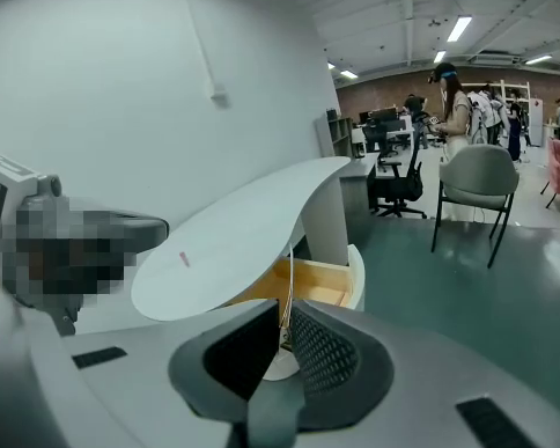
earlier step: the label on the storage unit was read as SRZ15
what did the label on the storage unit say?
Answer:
it said SRZ15
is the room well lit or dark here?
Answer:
it's well lit, with bright strip lights on the ceiling in the background.
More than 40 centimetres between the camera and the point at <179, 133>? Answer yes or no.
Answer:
Yes.
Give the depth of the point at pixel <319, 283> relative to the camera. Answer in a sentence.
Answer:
From where the picture was taken, the point at pixel <319, 283> is about 52.7 centimetres away.
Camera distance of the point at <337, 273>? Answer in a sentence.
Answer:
Looking through the camera, the point at <337, 273> is about 46.1 centimetres away.
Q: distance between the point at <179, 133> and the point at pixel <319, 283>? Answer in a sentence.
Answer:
The point at <179, 133> and the point at pixel <319, 283> are 86.8 centimetres apart.
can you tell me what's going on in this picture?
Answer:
a dark gripper points toward a white curved tabletop with an open wooden-looking compartment by it, in an office-like room with chairs, desks and a person wearing a headset in the background.
